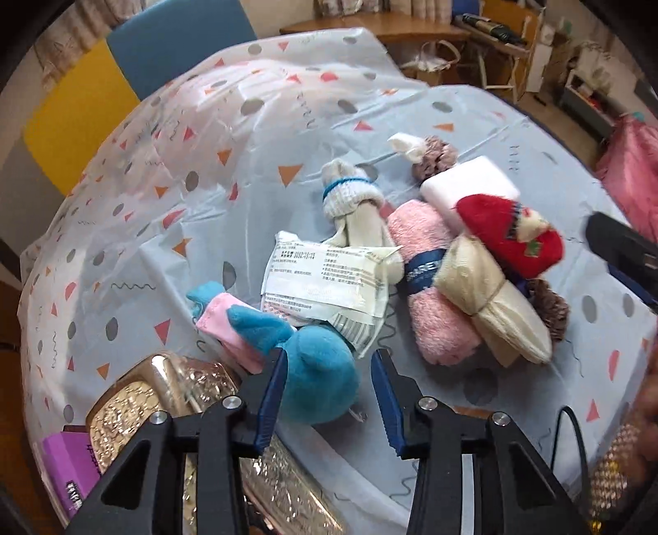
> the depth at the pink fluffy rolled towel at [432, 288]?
16.6cm.
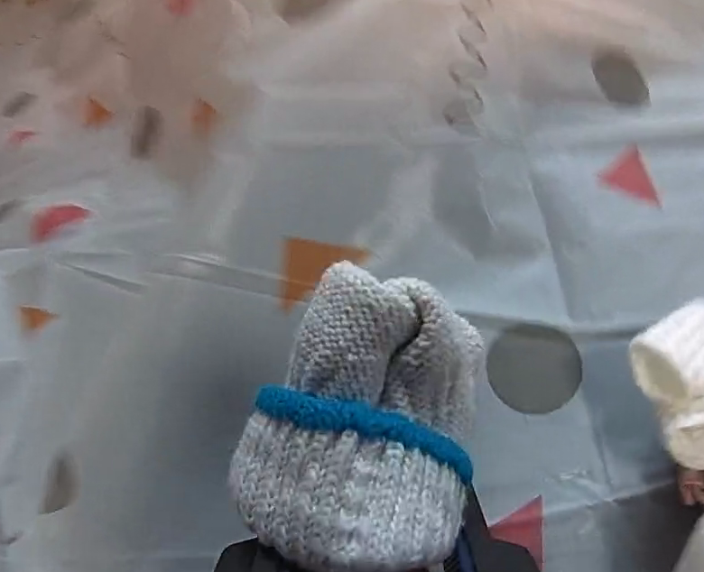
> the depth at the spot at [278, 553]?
8.8cm.
